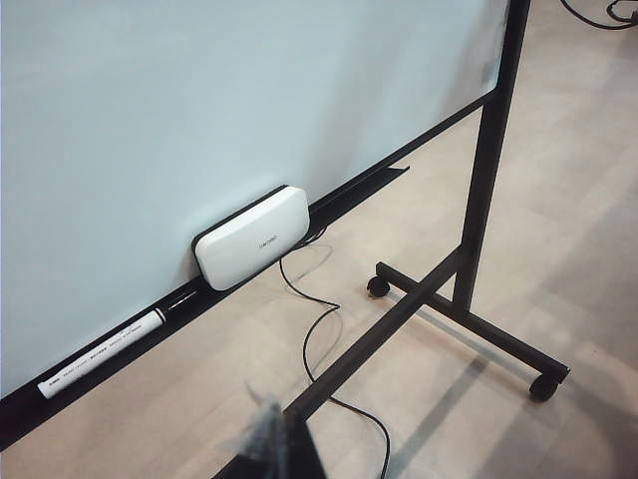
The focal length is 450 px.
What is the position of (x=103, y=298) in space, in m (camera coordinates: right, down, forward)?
(-0.188, 0.049, 0.381)

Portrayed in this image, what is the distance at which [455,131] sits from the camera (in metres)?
2.05

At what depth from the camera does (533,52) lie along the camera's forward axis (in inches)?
104.60

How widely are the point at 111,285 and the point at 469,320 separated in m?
0.91

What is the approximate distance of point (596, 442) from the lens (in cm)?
95.1

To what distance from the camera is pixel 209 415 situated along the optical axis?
1084mm

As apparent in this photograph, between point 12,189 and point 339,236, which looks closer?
point 12,189

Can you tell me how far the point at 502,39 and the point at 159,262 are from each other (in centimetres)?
60.1

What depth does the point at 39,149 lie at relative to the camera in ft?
0.98

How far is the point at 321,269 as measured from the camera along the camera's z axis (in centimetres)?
142.8

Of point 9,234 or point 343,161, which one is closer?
point 9,234

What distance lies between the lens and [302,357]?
3.884 ft

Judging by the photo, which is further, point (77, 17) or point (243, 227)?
point (243, 227)

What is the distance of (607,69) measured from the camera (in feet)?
7.85

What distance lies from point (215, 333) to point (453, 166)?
1.14 m

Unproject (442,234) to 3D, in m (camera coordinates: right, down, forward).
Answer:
(0.383, -0.022, 1.513)

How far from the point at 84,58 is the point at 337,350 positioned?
99.9 centimetres

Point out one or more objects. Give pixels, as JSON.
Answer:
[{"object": "black cable", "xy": [309, 333]}]
